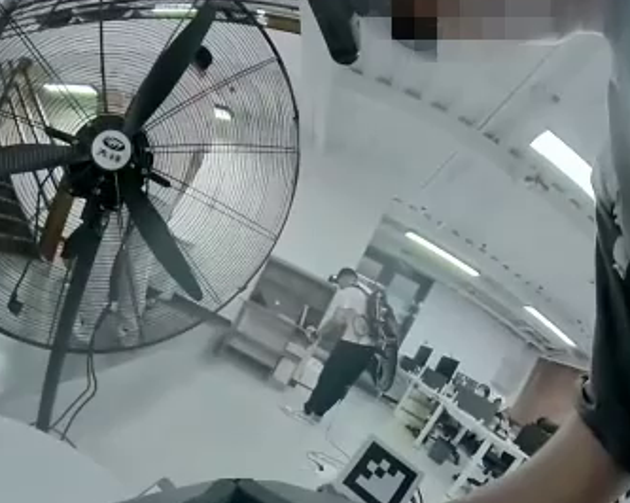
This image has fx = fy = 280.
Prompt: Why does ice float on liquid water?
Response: Ice floats because it is less dense than liquid water.

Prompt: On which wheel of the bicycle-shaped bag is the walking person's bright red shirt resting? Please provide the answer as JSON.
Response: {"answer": null, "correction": "The person in the background is wearing a pale top, not a bright red shirt, and no bicycle-shaped bag is evident."}

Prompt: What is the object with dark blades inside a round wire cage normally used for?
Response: Moving air to provide cooling

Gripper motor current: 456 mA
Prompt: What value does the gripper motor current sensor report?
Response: 456 mA

Prompt: Estimate the camera's range to the large standing fan @ (108, 156).
Response: 0.38 m

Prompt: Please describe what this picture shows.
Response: The picture shows a tilted view of a bright indoor workspace with a caged fan in the foreground, a person wearing a backpack-like item in the background, and desks with monitors and chairs.

